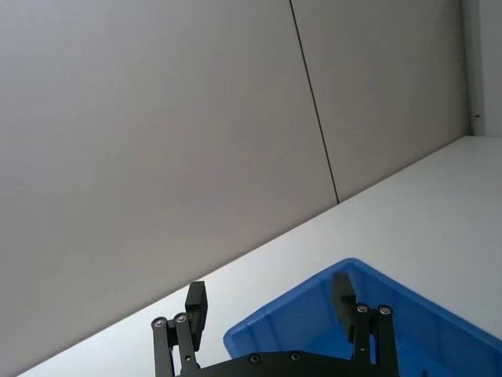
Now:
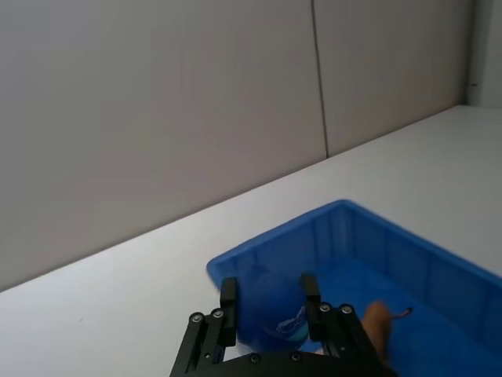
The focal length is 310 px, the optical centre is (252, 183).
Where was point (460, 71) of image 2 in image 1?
[461, 104]
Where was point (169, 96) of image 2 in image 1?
[182, 166]
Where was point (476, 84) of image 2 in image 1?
[479, 115]
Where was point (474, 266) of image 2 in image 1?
[479, 330]
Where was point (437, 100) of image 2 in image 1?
[441, 134]
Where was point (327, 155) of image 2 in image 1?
[337, 201]
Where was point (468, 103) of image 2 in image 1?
[474, 133]
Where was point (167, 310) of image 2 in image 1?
out of view
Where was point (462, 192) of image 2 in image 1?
[473, 233]
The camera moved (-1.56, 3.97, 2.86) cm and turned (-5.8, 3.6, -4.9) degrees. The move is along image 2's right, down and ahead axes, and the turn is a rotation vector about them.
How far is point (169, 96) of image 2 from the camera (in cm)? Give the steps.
In image 1: (182, 166)
Lens distortion: small
With the camera's turn undone = (182, 166) rotated by (5.8, -3.6, 4.9) degrees = (163, 127)
Parallax in y = 127 - 96 = 31 px
Pixels from centre = 127 - 183 = -56 px
Depth = (focal length * move down - pixels from centre * move ahead) / parallax = (310 * 3.97 - (-56) * 2.86) / 31 = (1230.7 - (-160.16)) / 31 = 1390.86 / 31 = 44.9 cm
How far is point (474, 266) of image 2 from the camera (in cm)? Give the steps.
In image 1: (479, 330)
Lens distortion: small
With the camera's turn undone = (479, 330) rotated by (5.8, -3.6, 4.9) degrees = (431, 304)
Parallax in x = 431 - 474 = -43 px
Pixels from centre = 431 - 252 = 179 px
Depth = (focal length * move right - pixels from centre * move ahead) / parallax = (310 * (-1.56) - 179 * 2.86) / (-43) = (-483.6 - 511.94) / (-43) = -995.54 / (-43) = 23.2 cm
